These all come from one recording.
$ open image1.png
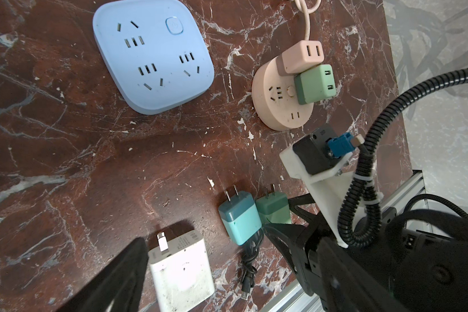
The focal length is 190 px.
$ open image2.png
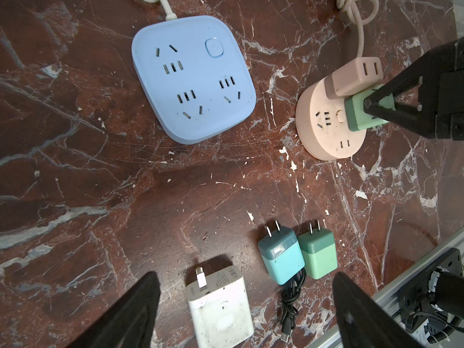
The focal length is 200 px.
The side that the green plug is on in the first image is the right.
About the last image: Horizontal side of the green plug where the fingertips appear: left
